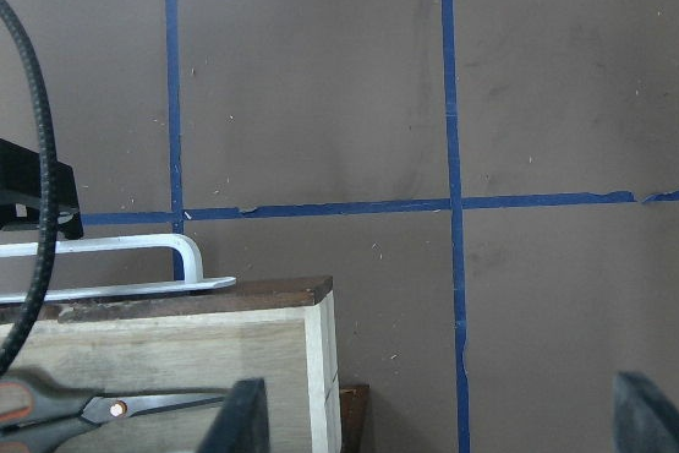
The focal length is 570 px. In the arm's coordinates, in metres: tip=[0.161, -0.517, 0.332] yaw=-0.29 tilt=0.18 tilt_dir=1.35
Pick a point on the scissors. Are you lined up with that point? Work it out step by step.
Scissors: pixel (42, 415)
Where the gripper would land: (417, 278)
Offset right in the picture ≈ -0.239 m
Offset up in the picture ≈ -0.069 m
Picture right, in the arm's axes = (cos(yaw), sin(yaw)) = (cos(-0.29), sin(-0.29)) = (0.958, -0.286)
Picture up, in the arm's axes = (-sin(yaw), cos(yaw)) = (0.286, 0.958)
Move = offset right × picture right + offset up × picture up = -0.239 × (0.958, -0.286) + (-0.069) × (0.286, 0.958) = (-0.249, 0.002) m
New position = tip + move = (0.161, -0.517) + (-0.249, 0.002) = (-0.088, -0.515) m
Distance to move = √((-0.249)² + 0.002²) = 0.249 m
Lined up (within 0.02 m)? 0.249 ≥ 0.02, so no
